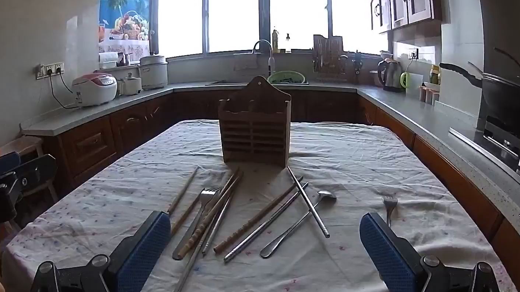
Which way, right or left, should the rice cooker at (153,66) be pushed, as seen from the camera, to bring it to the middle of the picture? right
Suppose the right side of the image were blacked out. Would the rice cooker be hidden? no
